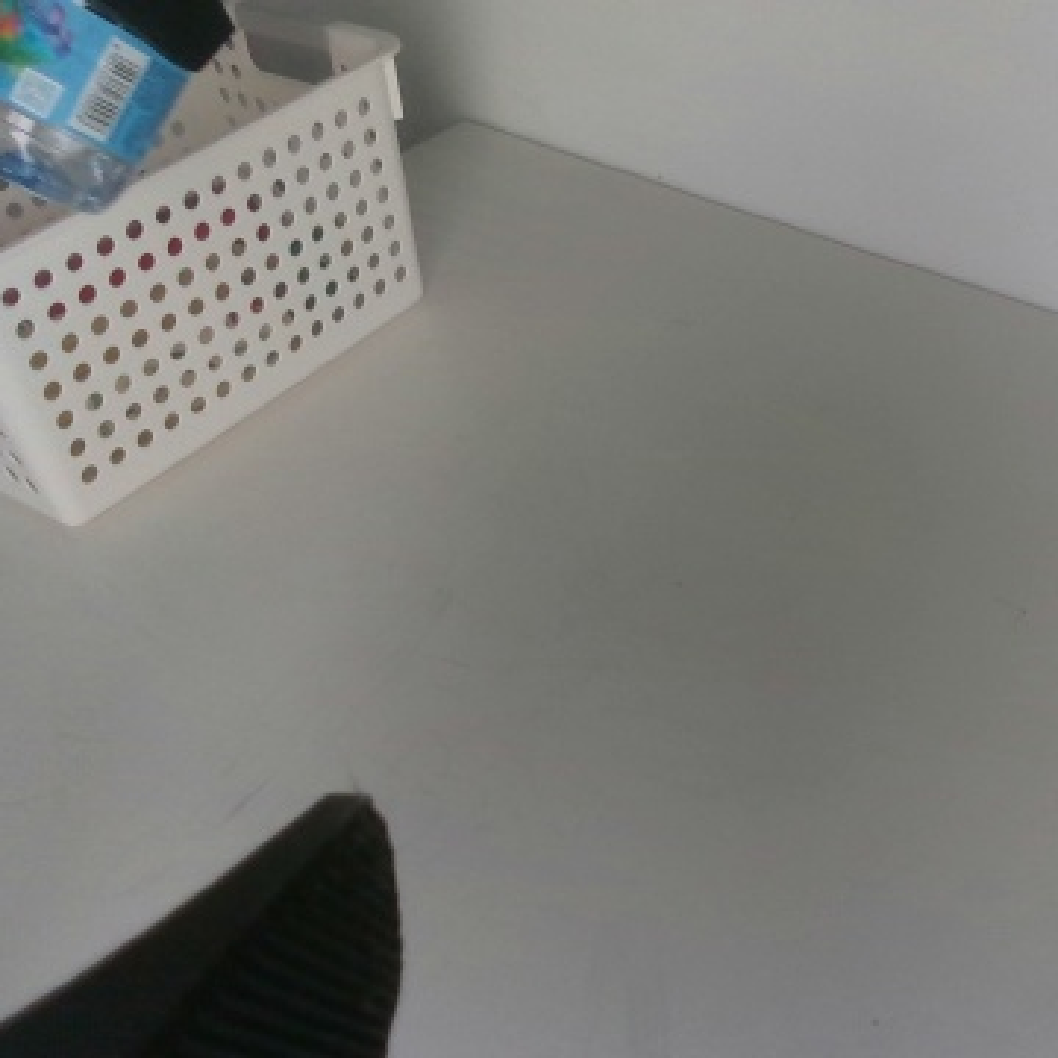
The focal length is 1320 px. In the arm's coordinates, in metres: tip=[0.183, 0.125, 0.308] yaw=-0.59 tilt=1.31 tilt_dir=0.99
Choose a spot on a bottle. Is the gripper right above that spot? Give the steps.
Bottle: at (66, 69)
Going straight down, the gripper lands: below the picture
Error right in the picture ≈ -0.211 m
Error up in the picture ≈ 0.341 m
Picture right, in the arm's axes = (cos(yaw), sin(yaw)) = (cos(-0.59), sin(-0.59)) = (0.831, -0.556)
Picture up, in the arm's axes = (-sin(yaw), cos(yaw)) = (0.556, 0.831)
Move = error right * picture right + error up * picture up = -0.211 * (0.831, -0.556) + 0.341 * (0.556, 0.831) = (0.014, 0.401) m
Goal = tip + move = (0.183, 0.125) + (0.014, 0.401) = (0.197, 0.526) m
Distance to move = sqrt(0.014^2 + 0.401^2) = 0.401 m
Lined up (within 0.02 m)? 0.401 >= 0.02, so no
